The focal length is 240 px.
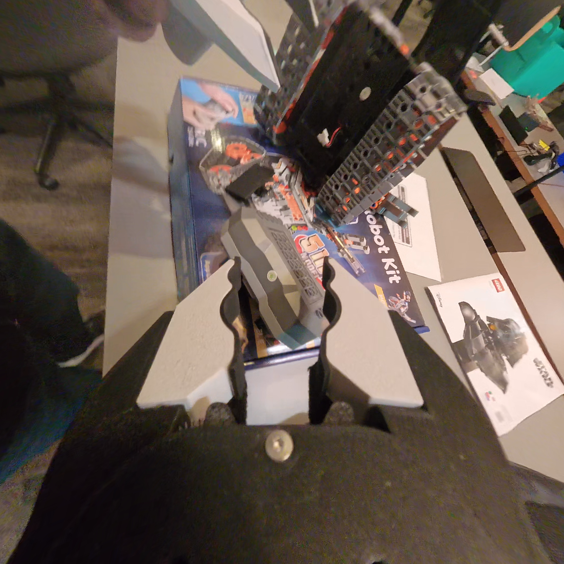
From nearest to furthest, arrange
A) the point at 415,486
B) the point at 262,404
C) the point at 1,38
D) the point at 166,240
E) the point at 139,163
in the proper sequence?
the point at 415,486, the point at 262,404, the point at 166,240, the point at 139,163, the point at 1,38

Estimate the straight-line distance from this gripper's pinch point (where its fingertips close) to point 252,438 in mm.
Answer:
113

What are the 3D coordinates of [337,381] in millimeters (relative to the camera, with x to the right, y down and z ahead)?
(16, 29, 70)

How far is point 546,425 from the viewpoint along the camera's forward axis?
32.2cm

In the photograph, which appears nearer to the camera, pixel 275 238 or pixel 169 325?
pixel 169 325

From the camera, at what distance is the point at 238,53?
0.427ft

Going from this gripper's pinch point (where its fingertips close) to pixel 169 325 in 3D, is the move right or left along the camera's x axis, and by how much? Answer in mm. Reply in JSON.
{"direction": "left", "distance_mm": 41}

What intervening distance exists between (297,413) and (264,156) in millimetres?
272

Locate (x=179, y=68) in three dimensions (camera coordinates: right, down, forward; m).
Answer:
(-0.152, -0.317, 0.352)

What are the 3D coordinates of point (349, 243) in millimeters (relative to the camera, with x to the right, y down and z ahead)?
(72, -41, 255)

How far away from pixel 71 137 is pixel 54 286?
1.35m

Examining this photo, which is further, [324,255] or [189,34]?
[324,255]

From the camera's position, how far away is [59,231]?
1.10 m

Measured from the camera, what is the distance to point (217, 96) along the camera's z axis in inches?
10.72

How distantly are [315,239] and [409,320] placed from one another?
128 mm

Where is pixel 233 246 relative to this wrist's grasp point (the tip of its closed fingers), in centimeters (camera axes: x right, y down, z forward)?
(-3.3, -0.9, 0.7)

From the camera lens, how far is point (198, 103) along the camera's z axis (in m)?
0.26

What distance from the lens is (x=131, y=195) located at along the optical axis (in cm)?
26.2

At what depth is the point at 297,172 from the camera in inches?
10.56

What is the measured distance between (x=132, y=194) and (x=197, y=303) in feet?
0.78

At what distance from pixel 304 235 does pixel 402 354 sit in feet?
0.59

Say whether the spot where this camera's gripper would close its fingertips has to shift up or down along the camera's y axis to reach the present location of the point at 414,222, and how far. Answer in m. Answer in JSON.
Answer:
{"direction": "up", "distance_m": 0.084}

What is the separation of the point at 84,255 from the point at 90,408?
53.73 inches

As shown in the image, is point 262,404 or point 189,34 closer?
point 189,34

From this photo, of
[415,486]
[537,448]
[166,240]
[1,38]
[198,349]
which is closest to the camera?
[415,486]

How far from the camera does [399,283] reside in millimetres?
258

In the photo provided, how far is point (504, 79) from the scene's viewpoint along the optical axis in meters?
1.64
